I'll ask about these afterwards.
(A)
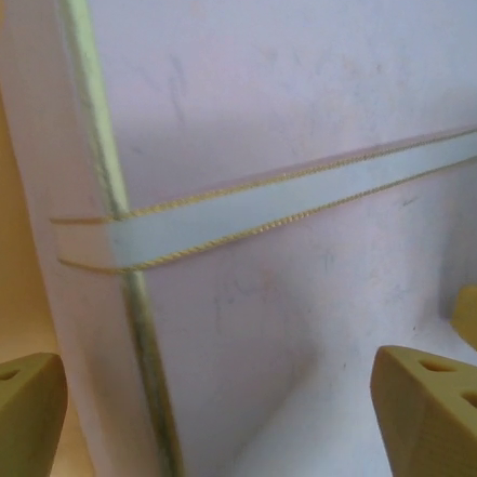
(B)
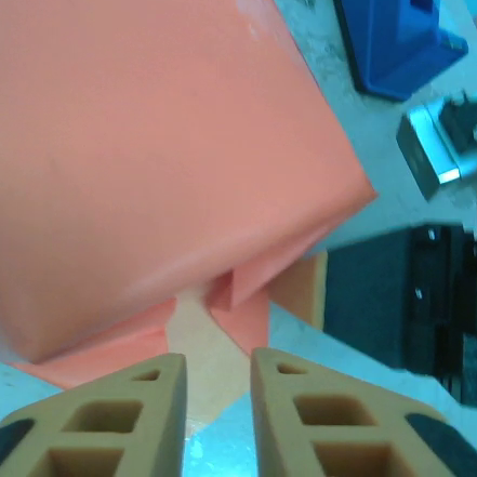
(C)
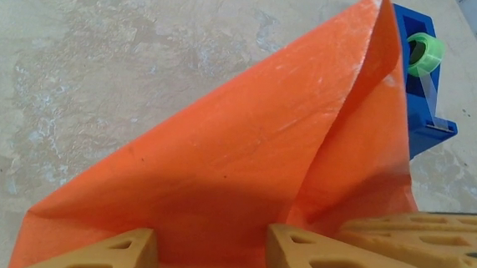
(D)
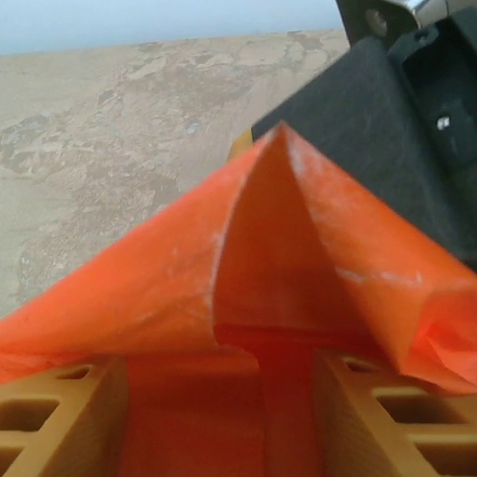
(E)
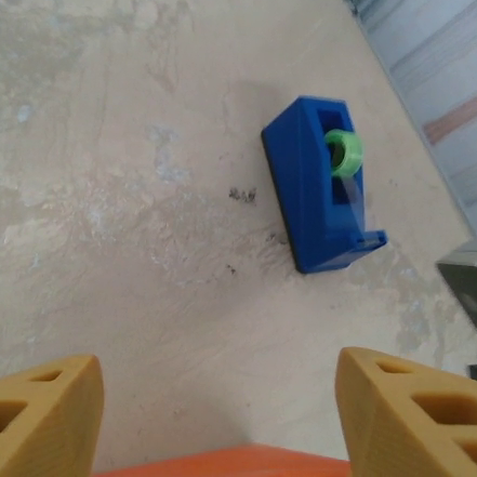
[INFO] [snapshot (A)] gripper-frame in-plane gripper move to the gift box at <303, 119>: Right: 2 cm, up: 5 cm.
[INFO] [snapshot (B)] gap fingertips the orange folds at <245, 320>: 13 cm.
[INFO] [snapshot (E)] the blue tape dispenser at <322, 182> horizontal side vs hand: Right.
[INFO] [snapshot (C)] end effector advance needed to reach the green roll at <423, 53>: 25 cm.
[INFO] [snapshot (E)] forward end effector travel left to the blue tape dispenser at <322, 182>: 27 cm.
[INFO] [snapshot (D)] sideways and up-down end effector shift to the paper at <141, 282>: Left: 1 cm, up: 3 cm.
